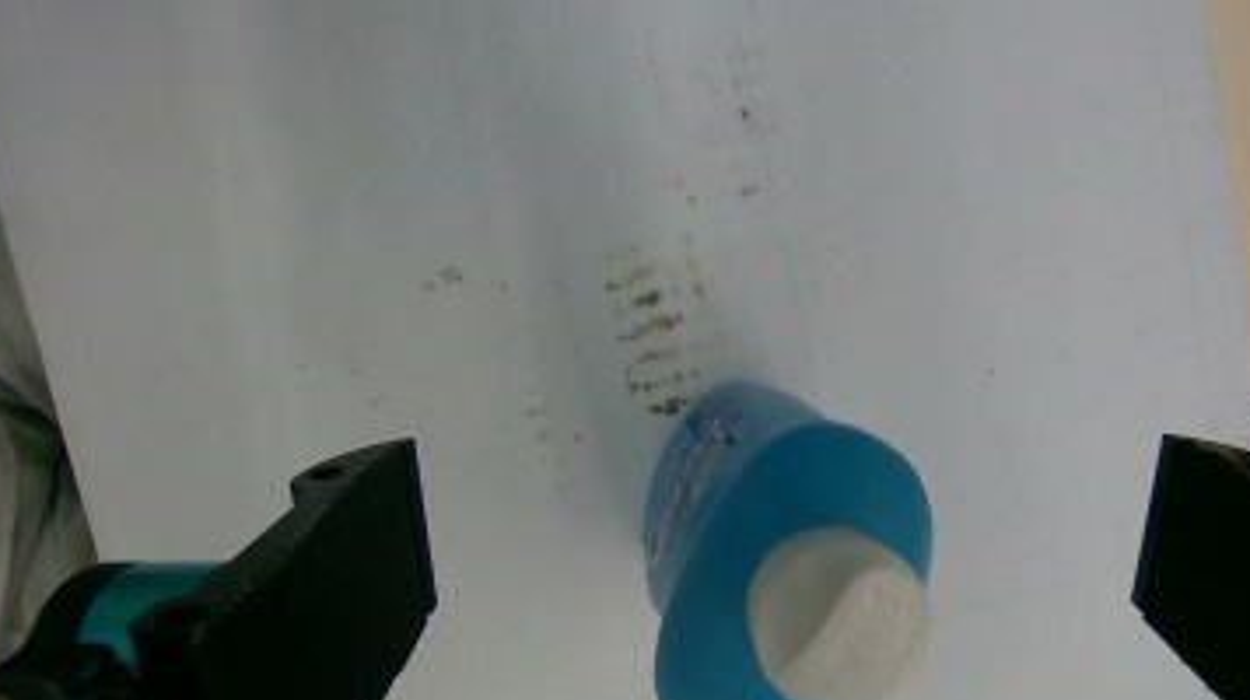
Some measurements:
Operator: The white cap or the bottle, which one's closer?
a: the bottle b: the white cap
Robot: b
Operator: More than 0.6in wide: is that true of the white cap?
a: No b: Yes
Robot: b
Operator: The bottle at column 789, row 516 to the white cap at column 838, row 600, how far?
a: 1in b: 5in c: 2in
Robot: a
